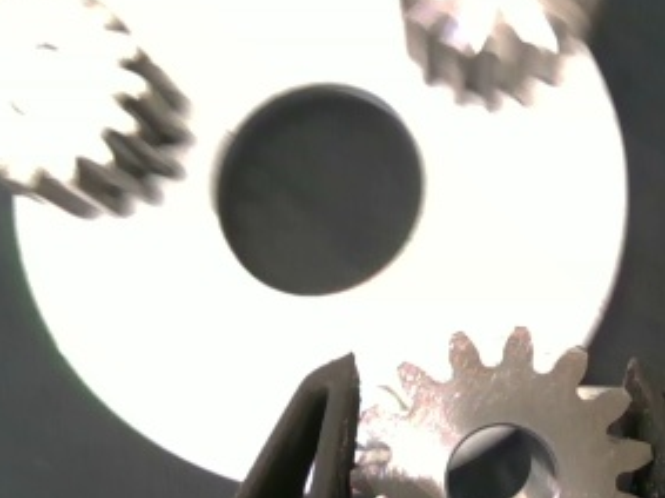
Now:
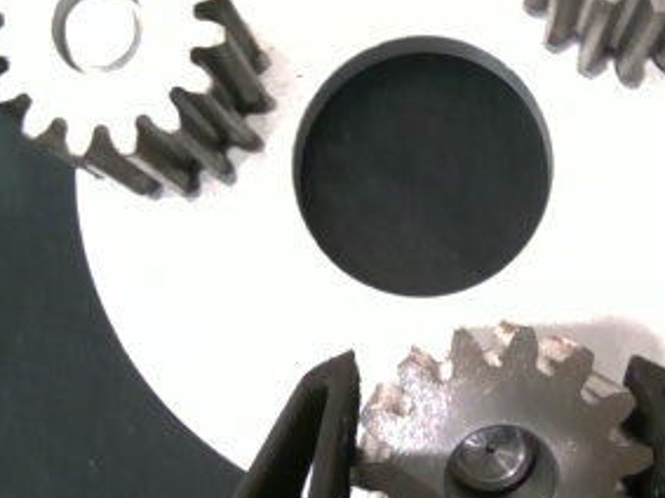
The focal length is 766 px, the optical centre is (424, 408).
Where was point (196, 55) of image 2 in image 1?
[122, 100]
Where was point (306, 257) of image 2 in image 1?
[224, 267]
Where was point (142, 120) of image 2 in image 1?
[80, 160]
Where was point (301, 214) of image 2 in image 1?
[221, 230]
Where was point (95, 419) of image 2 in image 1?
[45, 420]
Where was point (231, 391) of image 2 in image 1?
[163, 388]
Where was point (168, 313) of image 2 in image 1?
[106, 323]
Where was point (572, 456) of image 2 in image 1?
moved
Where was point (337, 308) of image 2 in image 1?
[252, 312]
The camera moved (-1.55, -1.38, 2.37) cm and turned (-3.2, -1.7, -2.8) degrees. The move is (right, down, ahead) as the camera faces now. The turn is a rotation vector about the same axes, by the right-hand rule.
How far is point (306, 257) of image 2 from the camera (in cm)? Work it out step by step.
Match in image 1: (224, 267)
Lens distortion: small
With the camera's turn undone = (224, 267) rotated by (3.2, 1.7, 2.8) degrees = (254, 214)
Disparity in x = 254 − 306 = -52 px
Pixels from centre = 254 − 424 = -170 px
Depth = (focal length × move right − pixels from centre × move ahead) ÷ disparity = (766 × (-1.55) − (-170) × 2.37) ÷ (-52) = (-1187.3 − (-402.9)) ÷ (-52) = -784.4 ÷ (-52) = 15.1 cm
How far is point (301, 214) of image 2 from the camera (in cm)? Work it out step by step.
Match in image 1: (221, 230)
Lens distortion: small
With the camera's turn undone = (221, 230) rotated by (3.2, 1.7, 2.8) degrees = (252, 176)
Disparity in x = 252 − 301 = -49 px
Pixels from centre = 252 − 424 = -172 px
Depth = (focal length × move right − pixels from centre × move ahead) ÷ disparity = (766 × (-1.55) − (-172) × 2.37) ÷ (-49) = (-1187.3 − (-407.64)) ÷ (-49) = -779.66 ÷ (-49) = 15.9 cm
